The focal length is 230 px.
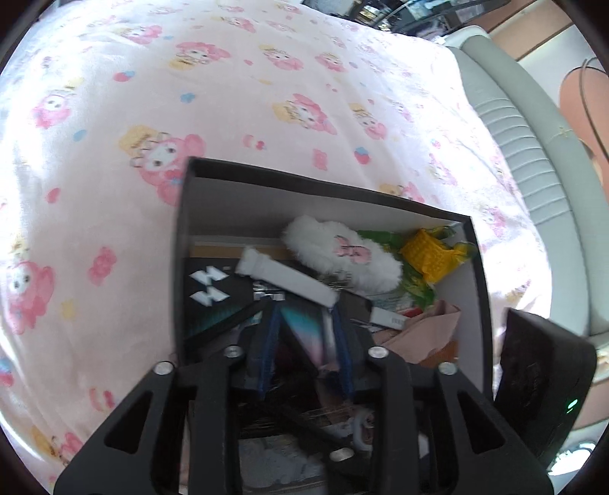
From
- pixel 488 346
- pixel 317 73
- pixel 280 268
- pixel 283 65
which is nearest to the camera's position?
pixel 280 268

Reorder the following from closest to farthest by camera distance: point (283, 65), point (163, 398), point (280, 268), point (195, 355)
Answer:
point (163, 398) < point (195, 355) < point (280, 268) < point (283, 65)

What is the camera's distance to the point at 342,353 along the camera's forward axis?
0.270 feet

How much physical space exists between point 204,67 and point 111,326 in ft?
1.074

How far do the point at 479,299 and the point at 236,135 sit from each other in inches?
13.09

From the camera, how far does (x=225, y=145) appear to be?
0.218 meters

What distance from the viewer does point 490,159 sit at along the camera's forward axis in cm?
55.0

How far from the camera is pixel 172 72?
20.5 cm

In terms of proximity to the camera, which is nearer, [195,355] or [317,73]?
[195,355]

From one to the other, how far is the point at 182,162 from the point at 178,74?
154 mm

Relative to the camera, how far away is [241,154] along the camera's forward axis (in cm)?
22.5

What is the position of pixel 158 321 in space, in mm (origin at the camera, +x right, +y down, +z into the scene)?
(-112, 56, 149)

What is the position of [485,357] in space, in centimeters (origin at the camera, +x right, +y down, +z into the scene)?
(21.2, 12.7, 18.9)

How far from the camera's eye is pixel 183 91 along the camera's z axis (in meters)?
0.207

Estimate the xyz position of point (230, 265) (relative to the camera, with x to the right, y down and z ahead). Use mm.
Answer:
(-51, 12, 158)

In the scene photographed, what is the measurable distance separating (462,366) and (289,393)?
223 millimetres

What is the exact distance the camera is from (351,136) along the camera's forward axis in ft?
1.080

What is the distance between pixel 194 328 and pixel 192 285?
2.9 centimetres

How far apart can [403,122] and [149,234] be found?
0.527 metres

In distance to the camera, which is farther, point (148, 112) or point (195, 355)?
point (148, 112)

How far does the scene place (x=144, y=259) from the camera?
0.155 metres

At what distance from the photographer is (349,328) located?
9.4 centimetres

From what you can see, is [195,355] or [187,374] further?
[195,355]
